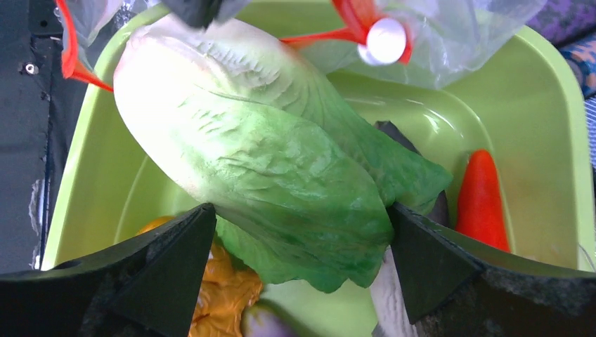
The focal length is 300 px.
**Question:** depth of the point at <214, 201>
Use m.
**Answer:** 0.122

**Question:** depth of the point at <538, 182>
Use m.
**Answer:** 0.170

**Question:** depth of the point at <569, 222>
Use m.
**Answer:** 0.150

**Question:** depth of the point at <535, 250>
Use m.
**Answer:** 0.168

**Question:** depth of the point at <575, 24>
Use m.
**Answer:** 0.215

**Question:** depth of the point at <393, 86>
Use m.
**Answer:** 0.230

